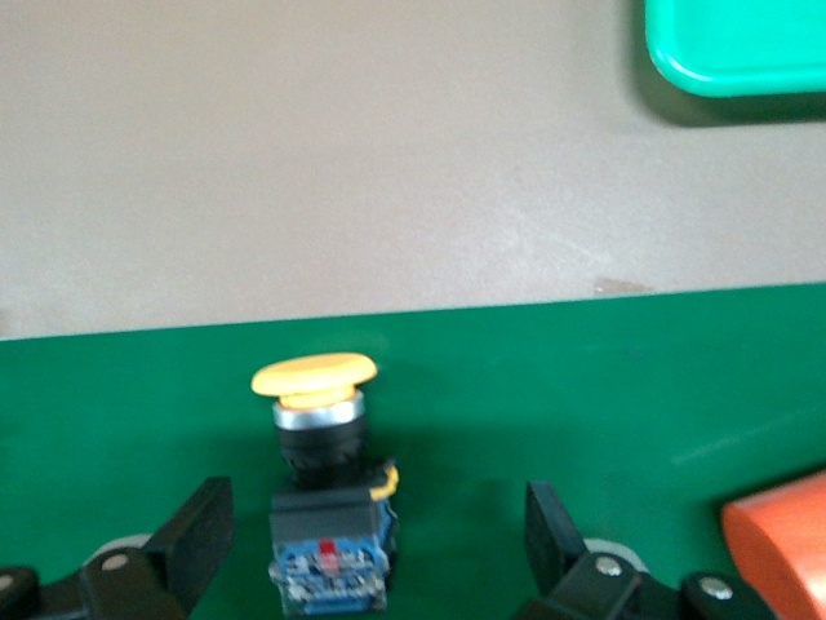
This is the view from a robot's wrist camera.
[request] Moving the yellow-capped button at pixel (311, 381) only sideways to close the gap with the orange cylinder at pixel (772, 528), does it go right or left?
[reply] right
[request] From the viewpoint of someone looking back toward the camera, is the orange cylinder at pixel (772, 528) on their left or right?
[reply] left
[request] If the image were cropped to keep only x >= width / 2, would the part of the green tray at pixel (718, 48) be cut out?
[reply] no
